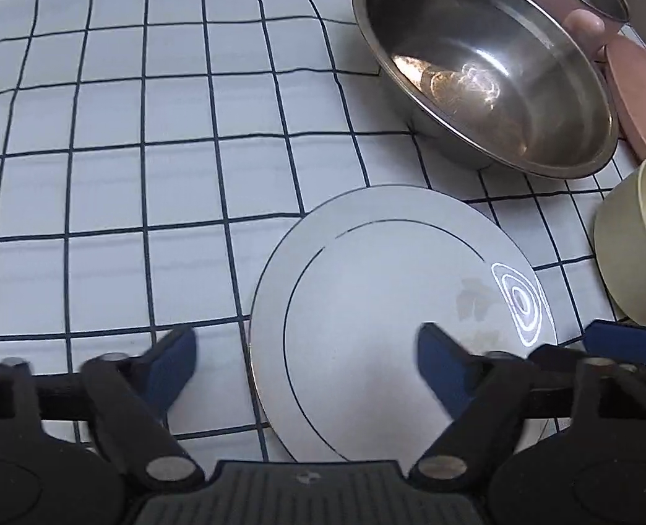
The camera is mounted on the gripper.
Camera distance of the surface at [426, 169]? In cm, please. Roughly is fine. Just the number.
26

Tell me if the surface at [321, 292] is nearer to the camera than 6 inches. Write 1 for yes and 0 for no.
0

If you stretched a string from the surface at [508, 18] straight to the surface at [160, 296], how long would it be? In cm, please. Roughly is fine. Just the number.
30

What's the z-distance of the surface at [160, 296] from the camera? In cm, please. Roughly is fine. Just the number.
19

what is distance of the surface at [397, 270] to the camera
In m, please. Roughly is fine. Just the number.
0.23

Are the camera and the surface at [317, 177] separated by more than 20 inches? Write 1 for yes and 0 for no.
0

